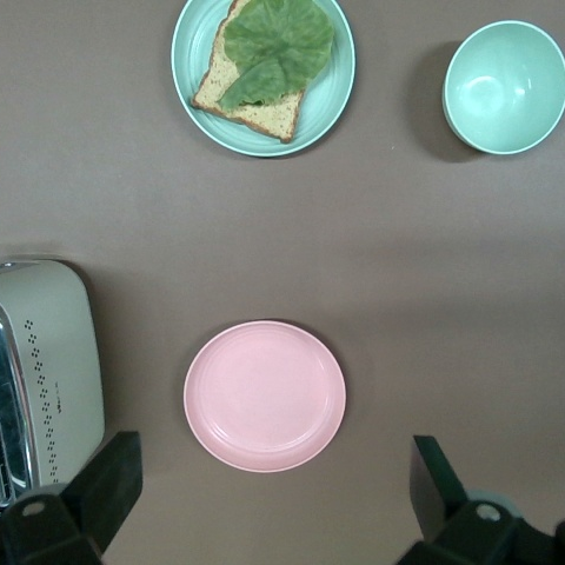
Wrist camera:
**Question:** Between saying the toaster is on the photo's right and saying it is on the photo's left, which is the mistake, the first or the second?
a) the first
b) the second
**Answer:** a

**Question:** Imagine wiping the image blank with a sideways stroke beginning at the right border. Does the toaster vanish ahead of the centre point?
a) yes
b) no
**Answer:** b

